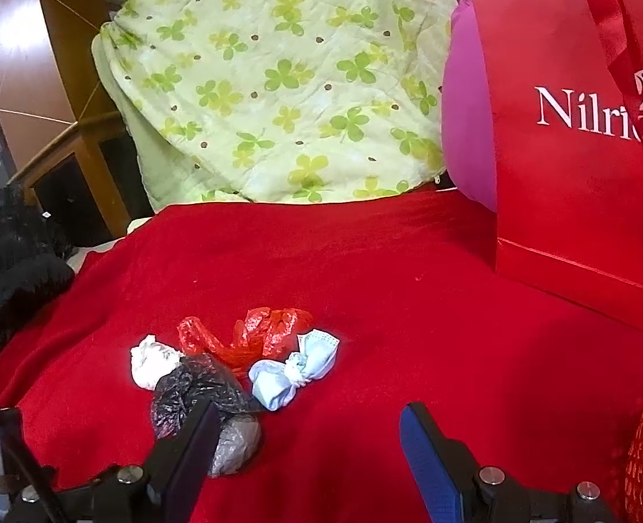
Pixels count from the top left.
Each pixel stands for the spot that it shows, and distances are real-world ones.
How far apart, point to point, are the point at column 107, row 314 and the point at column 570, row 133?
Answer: Best guess: 71.8 centimeters.
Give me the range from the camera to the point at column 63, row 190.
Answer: Around 91.5 centimeters.
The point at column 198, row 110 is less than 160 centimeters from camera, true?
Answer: yes
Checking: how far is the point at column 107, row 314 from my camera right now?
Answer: It's roughly 56.5 centimeters from the lens.
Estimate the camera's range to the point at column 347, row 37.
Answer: Maybe 80.6 centimeters.
